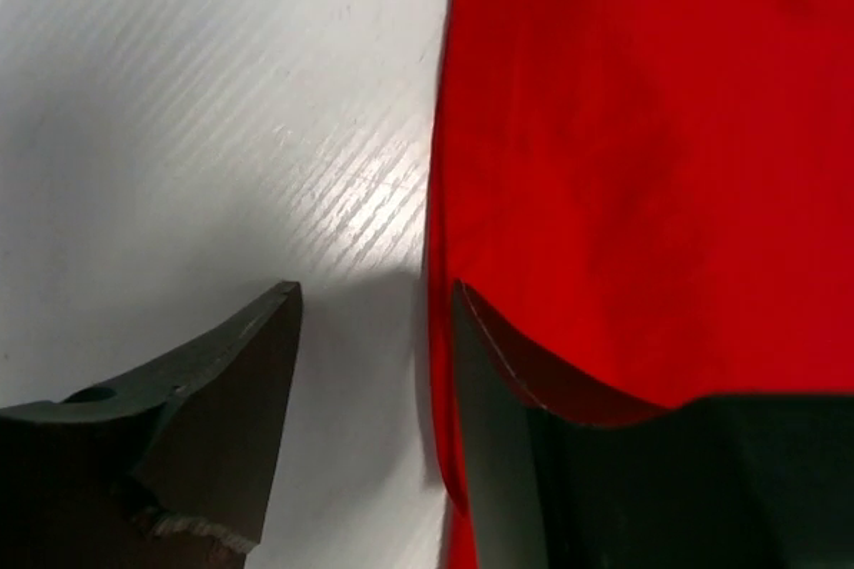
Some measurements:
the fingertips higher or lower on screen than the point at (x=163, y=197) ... lower
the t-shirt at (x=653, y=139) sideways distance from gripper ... 79 millimetres to the right
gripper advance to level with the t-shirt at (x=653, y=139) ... 40 millimetres
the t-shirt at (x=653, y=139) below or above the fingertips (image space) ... above
